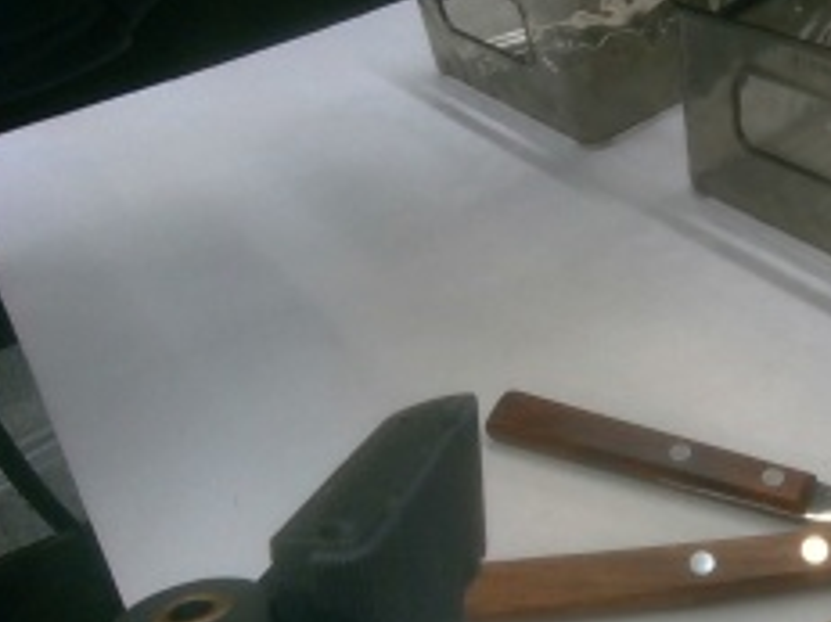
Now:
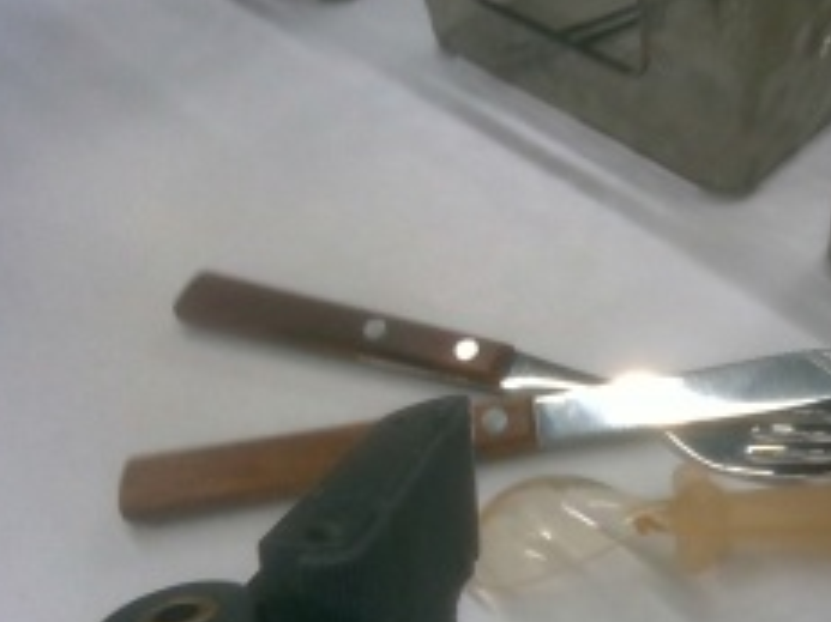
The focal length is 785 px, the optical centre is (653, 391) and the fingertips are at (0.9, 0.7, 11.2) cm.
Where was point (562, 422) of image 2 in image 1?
out of view
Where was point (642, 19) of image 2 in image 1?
out of view
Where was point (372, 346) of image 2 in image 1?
[674, 469]
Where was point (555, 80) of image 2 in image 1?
[819, 222]
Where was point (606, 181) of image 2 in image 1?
out of view
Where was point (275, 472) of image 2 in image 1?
[601, 587]
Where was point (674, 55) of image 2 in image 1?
out of view
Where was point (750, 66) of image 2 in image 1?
out of view
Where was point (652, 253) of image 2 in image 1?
out of view
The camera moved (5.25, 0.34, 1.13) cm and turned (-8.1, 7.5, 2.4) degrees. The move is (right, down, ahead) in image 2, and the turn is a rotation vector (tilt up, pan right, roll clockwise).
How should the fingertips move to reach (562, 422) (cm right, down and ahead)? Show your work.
Same point in image 1: out of view, so can't triangulate
Estimated depth: about 19.1 cm
Right of the camera = (x - centre x) * depth / focal length = (562 - 653) * 19.1 / 785 = -2.2 cm
Down from the camera = (y - centre y) * depth / focal length = (422 - 391) * 19.1 / 785 = 0.8 cm
From the fingertips = (right, down, depth) - fingertips = (-2.2, 0.8, 19.1) - (0.9, 0.7, 11.2) = (-3.1, 0.1, 7.9) cm
If I closed now, would that point be between the fingertips? no
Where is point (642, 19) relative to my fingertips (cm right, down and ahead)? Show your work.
Same point in image 1: out of view, so can't triangulate
Estimated depth: about 21.6 cm
Right of the camera = (x - centre x) * depth / focal length = (642 - 653) * 21.6 / 785 = -0.3 cm
Down from the camera = (y - centre y) * depth / focal length = (19 - 391) * 21.6 / 785 = -10.2 cm
From the fingertips = (right, down, depth) - fingertips = (-0.3, -10.2, 21.6) - (0.9, 0.7, 11.2) = (-1.2, -10.9, 10.4) cm
If I closed now, would that point be between the fingertips? no
